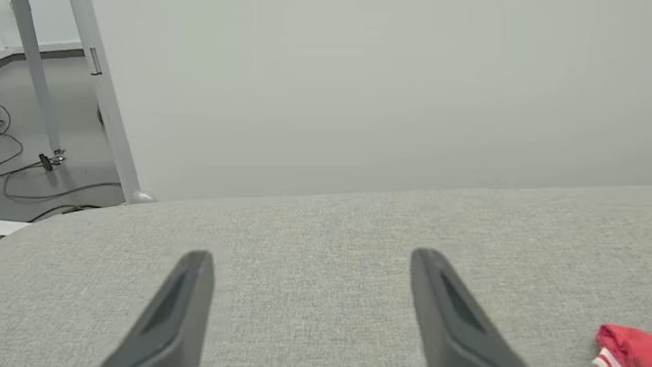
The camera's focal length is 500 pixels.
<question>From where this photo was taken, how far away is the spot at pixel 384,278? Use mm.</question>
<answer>329</answer>
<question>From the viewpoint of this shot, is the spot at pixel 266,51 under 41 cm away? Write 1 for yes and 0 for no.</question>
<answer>0</answer>
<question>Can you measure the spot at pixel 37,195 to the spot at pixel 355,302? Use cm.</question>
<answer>133.6</answer>
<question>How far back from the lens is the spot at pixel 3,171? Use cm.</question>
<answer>151.3</answer>
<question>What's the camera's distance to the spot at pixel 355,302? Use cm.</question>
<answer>30.7</answer>
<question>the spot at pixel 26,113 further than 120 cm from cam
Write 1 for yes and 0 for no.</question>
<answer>1</answer>
